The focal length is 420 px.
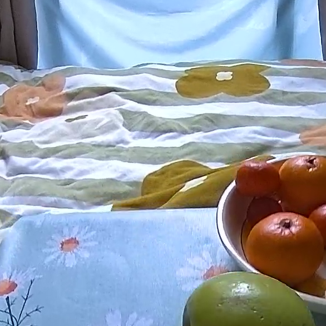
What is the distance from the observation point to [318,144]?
831 mm

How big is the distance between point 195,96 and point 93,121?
27.6 cm

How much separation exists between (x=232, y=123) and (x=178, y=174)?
0.774 feet

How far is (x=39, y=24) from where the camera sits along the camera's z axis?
1.626 metres

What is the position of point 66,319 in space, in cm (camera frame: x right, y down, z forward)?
(-7.9, 11.8, 30.3)

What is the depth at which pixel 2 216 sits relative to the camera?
77.7 centimetres

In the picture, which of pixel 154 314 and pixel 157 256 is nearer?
pixel 154 314

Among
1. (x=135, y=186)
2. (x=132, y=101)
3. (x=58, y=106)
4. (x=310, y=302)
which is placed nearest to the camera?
(x=310, y=302)

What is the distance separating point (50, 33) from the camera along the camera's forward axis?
1.643 metres

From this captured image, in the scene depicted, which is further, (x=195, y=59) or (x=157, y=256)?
(x=195, y=59)

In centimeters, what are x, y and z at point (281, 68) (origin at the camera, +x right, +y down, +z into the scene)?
(34.2, -29.3, 119.1)

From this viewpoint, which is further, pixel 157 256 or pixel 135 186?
pixel 135 186

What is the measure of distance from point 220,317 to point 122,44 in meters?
1.613

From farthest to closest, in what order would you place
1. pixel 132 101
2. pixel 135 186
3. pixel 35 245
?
pixel 132 101
pixel 135 186
pixel 35 245

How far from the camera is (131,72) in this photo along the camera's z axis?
49.17 inches

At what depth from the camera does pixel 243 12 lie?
1.531 m

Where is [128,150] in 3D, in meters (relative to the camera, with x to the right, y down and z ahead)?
(-0.078, -0.029, 0.927)

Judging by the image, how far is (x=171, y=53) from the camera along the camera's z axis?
1618mm

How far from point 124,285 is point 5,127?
925 millimetres

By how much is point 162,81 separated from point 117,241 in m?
0.872

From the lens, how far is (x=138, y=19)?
158.4 cm

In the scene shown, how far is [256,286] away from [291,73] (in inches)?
43.66

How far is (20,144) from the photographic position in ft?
3.349
